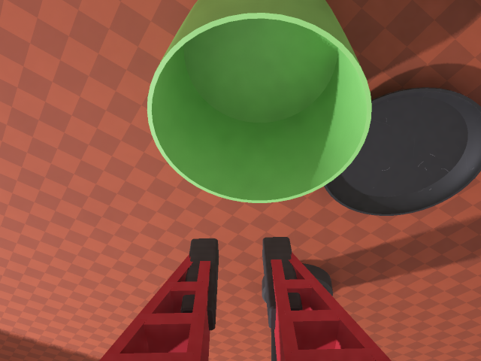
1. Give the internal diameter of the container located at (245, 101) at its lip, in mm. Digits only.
122
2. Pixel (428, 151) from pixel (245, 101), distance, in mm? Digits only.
167
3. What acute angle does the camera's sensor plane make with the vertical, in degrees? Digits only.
47
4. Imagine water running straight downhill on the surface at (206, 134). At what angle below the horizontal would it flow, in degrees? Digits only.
87
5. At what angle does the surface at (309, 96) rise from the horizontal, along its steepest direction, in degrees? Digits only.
0
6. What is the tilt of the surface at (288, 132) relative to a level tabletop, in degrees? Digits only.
87
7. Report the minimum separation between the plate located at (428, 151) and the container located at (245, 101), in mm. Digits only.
20
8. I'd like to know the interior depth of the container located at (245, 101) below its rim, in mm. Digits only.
89
